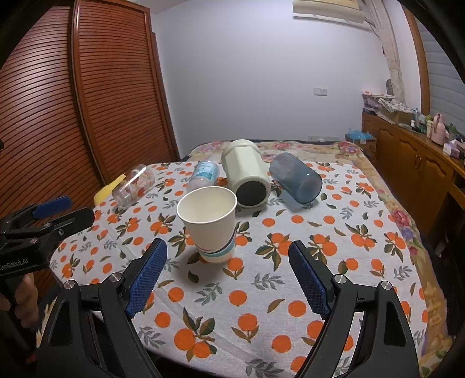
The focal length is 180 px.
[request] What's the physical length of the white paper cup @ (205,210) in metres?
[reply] 0.094
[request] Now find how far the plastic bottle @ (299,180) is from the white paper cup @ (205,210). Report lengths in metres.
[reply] 0.164
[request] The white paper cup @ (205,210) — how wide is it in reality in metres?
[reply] 0.056
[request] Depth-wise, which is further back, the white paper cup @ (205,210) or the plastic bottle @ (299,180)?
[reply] plastic bottle
